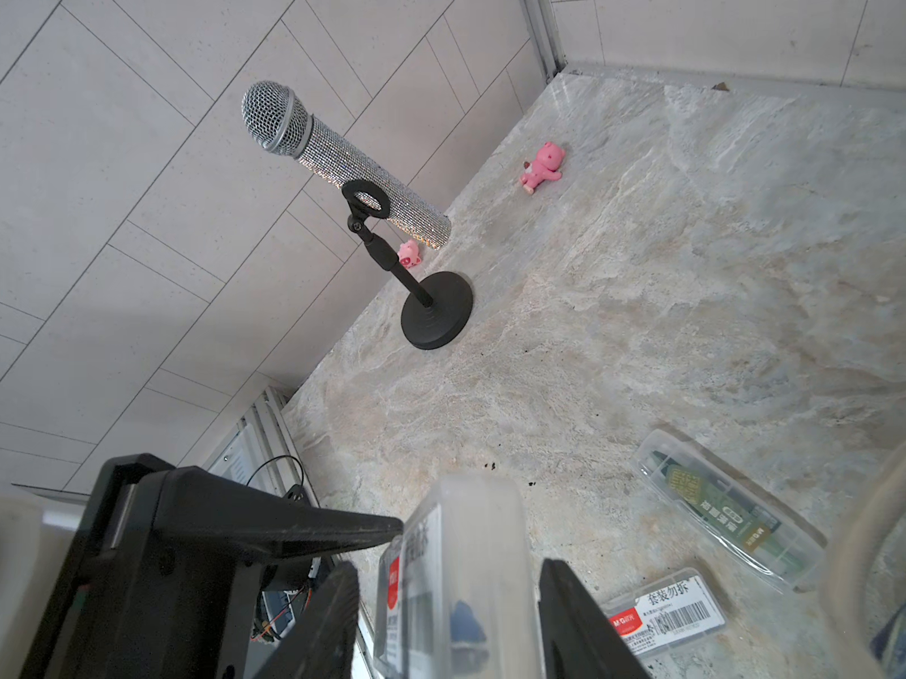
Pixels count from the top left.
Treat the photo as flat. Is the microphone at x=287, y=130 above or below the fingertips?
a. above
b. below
a
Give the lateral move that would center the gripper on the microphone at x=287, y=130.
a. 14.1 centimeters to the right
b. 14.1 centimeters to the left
b
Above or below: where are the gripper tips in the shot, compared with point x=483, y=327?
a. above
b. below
b
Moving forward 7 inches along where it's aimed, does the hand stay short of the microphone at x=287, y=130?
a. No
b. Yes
b
